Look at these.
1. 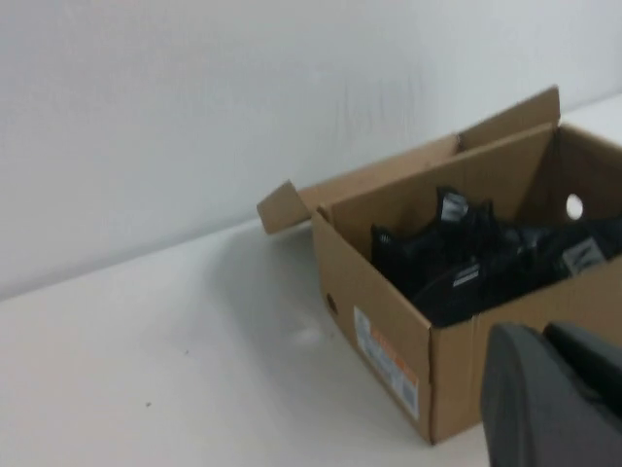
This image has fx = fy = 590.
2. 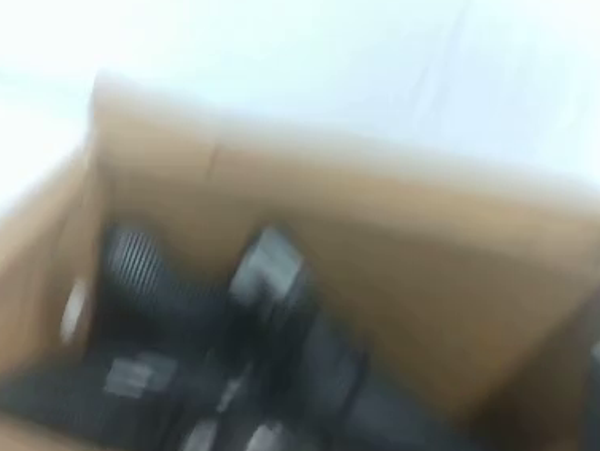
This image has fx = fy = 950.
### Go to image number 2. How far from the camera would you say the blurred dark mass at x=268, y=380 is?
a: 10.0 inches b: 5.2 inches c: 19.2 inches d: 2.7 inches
c: 19.2 inches

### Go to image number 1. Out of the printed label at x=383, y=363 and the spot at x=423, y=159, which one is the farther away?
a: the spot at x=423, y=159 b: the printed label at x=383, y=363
a: the spot at x=423, y=159

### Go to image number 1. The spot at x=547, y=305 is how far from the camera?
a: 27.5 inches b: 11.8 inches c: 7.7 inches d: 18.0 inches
d: 18.0 inches

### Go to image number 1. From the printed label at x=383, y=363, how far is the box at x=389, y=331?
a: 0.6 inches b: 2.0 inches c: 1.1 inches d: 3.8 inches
b: 2.0 inches

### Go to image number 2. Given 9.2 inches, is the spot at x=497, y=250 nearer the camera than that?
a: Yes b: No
b: No

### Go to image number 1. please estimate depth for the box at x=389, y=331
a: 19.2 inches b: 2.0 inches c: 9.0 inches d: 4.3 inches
a: 19.2 inches

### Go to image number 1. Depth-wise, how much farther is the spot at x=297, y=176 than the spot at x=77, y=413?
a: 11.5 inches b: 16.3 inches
a: 11.5 inches

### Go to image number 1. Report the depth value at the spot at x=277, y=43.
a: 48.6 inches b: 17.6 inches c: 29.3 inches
c: 29.3 inches

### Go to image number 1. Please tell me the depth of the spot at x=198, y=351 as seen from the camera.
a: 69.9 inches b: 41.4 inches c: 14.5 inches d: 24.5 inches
d: 24.5 inches

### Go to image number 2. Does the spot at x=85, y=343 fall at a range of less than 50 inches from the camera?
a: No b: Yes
b: Yes

